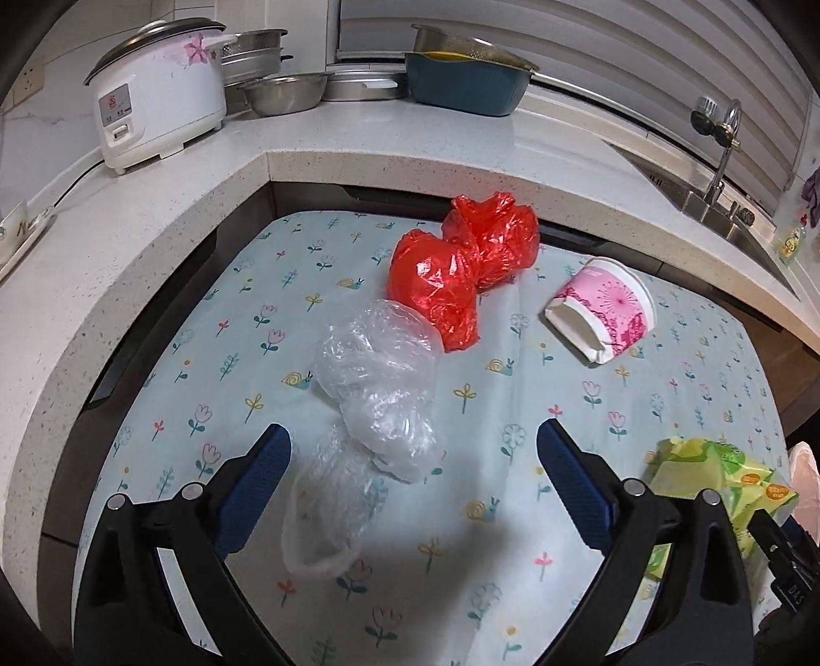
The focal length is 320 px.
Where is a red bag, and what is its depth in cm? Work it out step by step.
Location: (431, 276)
Opposite edges: (387, 292), (476, 288)
Apparent span = √((476 − 387)² + (292 − 288)²) = 89 px
True span ≈ 6.2 cm
Distance = focal length × true span / apparent span = 320 × 6.2 / 89 = 22.3 cm
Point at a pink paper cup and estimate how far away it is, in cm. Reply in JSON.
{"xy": [602, 311], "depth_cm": 21.2}
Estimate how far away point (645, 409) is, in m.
0.189
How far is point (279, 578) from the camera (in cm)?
11.5
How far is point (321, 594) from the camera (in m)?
0.112
